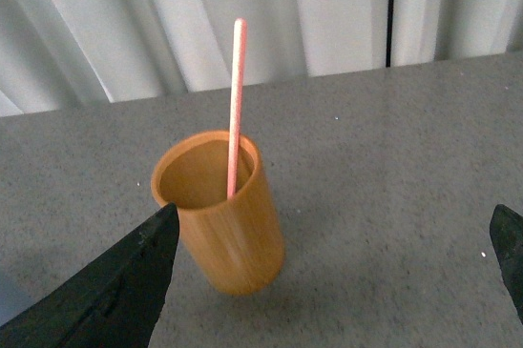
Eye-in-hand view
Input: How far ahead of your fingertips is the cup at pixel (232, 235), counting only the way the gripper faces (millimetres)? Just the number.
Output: 118
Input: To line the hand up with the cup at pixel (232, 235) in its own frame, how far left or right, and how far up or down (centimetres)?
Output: left 5.3, then down 13.0
